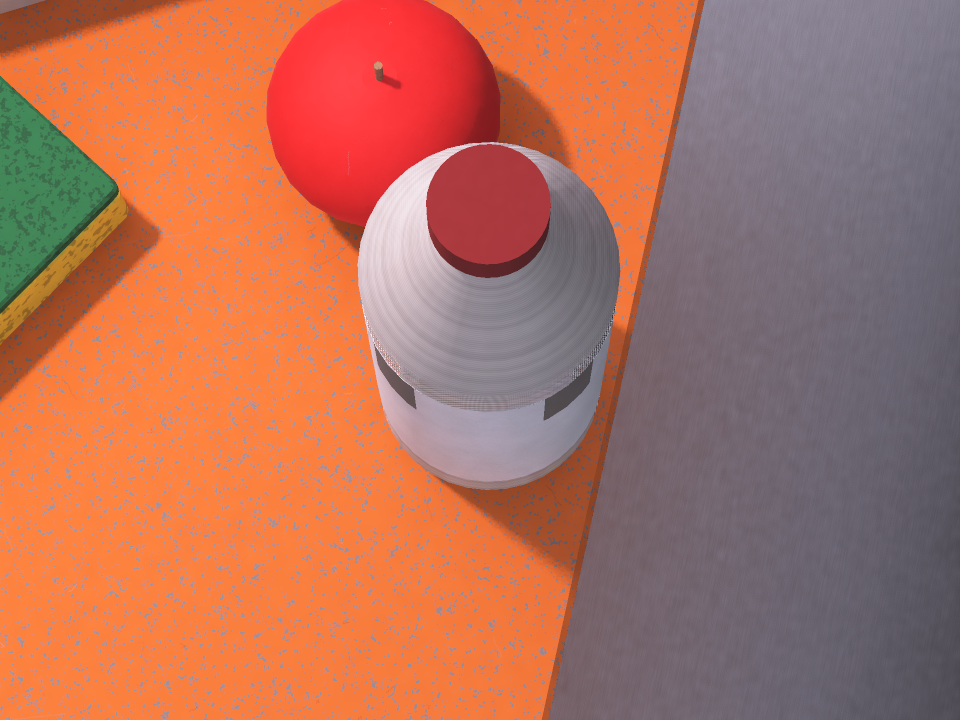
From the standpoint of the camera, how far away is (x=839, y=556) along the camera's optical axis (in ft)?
5.782

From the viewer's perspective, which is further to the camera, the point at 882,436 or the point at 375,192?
the point at 882,436

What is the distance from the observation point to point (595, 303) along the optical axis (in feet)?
2.302

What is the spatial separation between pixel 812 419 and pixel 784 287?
0.091 metres

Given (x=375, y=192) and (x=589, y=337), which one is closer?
(x=589, y=337)

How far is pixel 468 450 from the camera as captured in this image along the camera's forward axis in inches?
30.72

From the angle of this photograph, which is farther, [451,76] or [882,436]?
[882,436]

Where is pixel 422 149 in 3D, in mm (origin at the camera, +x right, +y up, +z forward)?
(-17, 62, 803)

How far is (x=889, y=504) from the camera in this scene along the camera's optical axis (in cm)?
177.0

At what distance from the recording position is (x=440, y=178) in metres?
0.655

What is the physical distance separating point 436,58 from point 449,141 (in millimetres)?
25

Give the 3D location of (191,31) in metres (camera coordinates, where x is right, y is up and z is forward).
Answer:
(-0.093, 0.105, 0.874)

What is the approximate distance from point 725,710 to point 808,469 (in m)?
0.167

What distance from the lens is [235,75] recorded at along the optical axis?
2.857 feet

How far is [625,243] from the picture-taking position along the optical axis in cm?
85.8

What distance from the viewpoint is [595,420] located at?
33.29 inches

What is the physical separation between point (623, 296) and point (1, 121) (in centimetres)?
20.0
